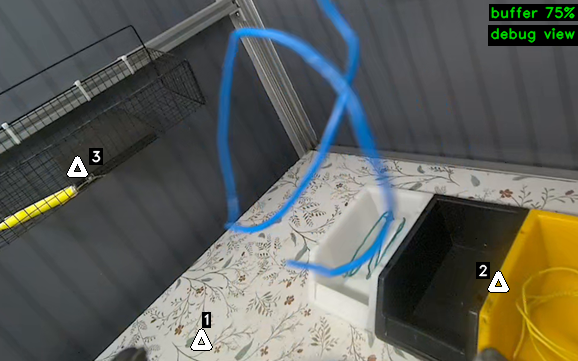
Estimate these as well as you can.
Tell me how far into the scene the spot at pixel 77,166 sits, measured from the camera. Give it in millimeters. 645 mm
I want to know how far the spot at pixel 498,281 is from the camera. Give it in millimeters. 398 mm
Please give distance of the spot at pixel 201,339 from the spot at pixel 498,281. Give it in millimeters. 460 mm
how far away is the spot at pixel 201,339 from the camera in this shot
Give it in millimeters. 673 mm
